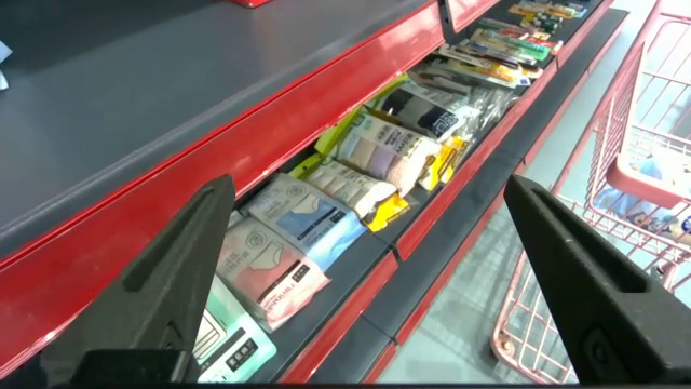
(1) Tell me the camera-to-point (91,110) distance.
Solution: 8in
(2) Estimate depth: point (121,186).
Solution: 6in
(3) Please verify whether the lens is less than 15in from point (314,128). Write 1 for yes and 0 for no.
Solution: 1
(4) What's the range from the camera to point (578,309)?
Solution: 4in
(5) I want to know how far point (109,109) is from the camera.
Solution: 8in
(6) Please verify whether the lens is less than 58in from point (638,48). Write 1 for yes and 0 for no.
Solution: 1
